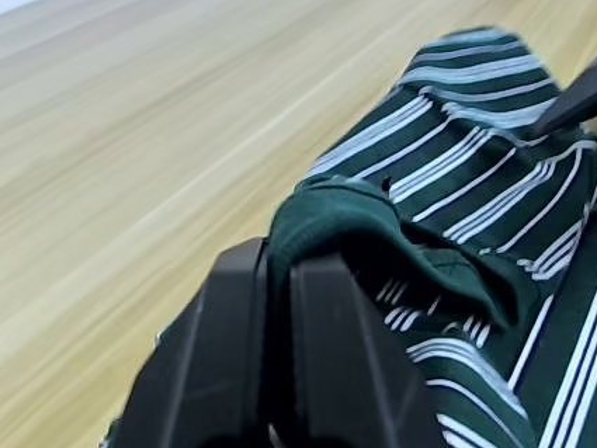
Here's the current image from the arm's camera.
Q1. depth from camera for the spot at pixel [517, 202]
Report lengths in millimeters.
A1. 199 mm

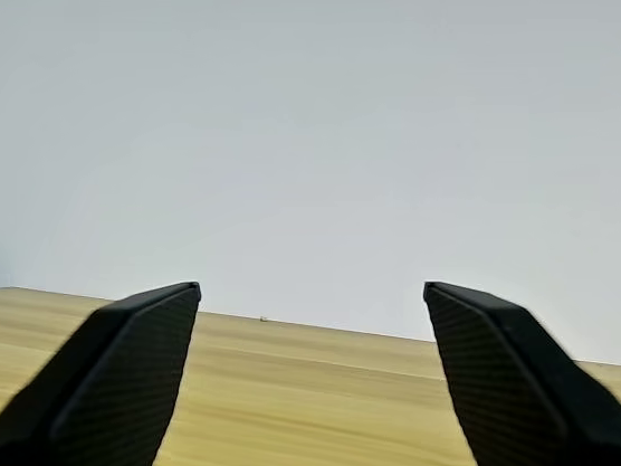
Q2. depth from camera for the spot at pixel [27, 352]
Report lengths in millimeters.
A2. 483 mm

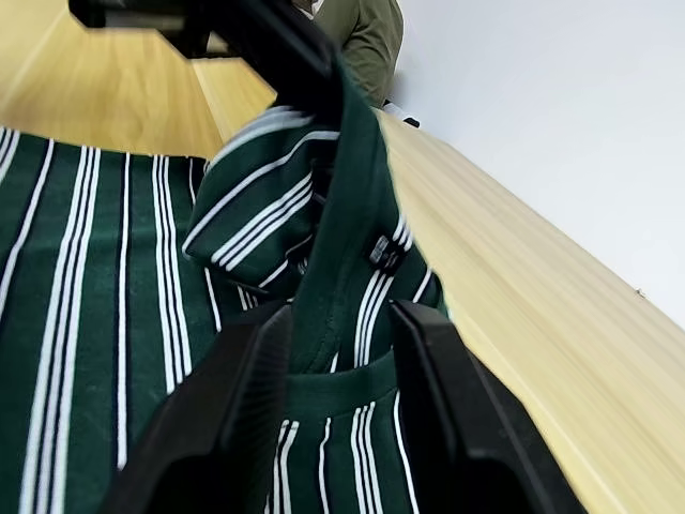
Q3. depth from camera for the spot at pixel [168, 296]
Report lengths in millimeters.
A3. 149 mm

